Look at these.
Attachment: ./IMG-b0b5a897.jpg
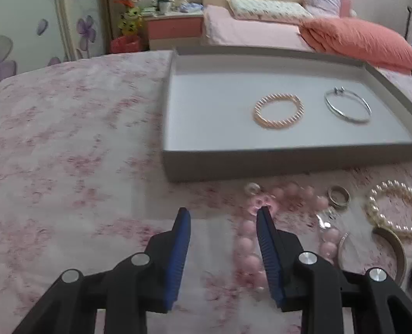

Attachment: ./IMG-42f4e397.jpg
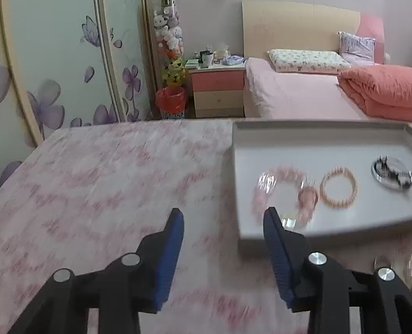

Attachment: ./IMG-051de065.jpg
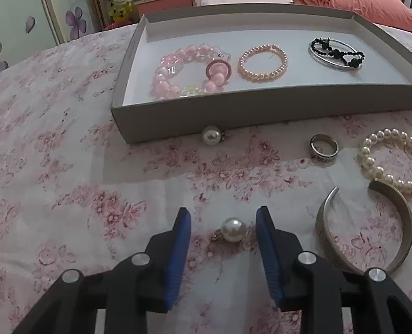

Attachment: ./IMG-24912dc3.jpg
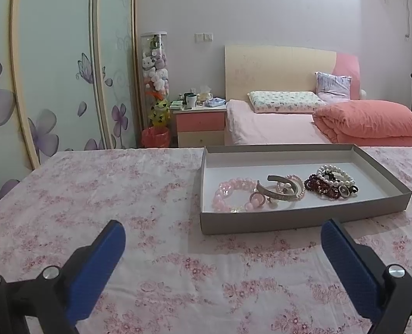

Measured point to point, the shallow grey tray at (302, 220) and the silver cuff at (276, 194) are 2.3 inches apart.
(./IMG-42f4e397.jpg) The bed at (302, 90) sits 52.5 inches from the camera.
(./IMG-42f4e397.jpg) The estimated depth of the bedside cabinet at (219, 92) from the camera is 76.1 inches.
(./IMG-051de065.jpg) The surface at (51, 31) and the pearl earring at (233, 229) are 62.2 inches apart.
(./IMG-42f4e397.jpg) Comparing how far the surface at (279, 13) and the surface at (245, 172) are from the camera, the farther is the surface at (279, 13).
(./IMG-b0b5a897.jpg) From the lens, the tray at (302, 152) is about 6.7 inches away.
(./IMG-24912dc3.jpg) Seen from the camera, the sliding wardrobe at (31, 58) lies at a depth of 29.8 inches.
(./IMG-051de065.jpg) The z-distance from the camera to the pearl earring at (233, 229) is 4.6 inches.
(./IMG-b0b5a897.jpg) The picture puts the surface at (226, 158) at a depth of 6.6 inches.
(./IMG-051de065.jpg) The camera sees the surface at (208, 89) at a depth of 7.3 inches.
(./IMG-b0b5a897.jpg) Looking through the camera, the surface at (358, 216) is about 6.4 inches away.
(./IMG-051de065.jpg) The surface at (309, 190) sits 5.3 inches from the camera.
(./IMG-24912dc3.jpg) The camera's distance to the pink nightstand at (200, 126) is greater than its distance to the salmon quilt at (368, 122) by 38.6 inches.
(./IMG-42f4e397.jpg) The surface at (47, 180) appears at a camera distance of 12.7 inches.
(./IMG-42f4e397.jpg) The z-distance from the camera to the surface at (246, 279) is 7.3 inches.
